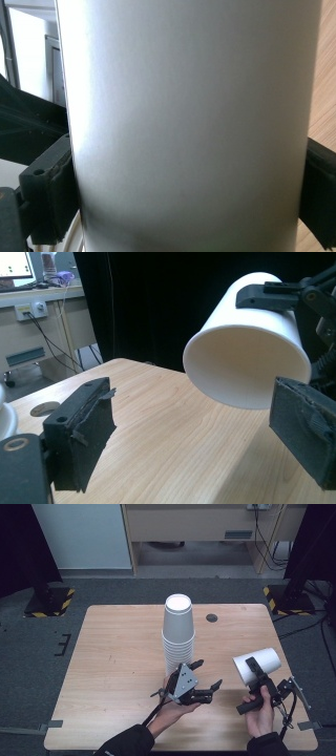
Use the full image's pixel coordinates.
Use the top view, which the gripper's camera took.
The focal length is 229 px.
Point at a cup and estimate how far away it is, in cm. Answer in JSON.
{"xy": [191, 121], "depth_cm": 5.2}
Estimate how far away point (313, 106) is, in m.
0.263
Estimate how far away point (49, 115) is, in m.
1.734
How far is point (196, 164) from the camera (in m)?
0.055
